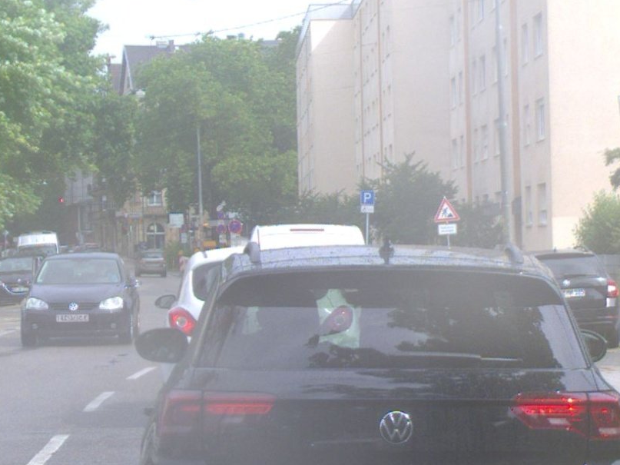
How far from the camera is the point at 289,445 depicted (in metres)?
8.74

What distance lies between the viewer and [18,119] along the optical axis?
65.9 metres

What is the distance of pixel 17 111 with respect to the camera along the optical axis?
6588 centimetres

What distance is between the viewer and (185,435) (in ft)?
28.8
